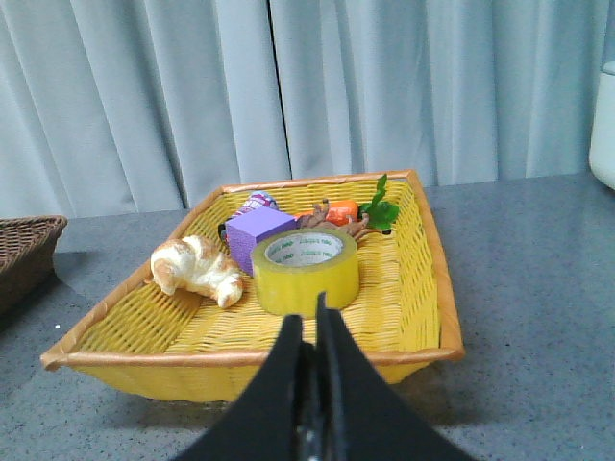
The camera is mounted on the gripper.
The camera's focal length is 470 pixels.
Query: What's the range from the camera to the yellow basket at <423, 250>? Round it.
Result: 44 cm
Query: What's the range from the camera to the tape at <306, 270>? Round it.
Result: 45 cm
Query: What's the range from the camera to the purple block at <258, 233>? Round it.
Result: 52 cm
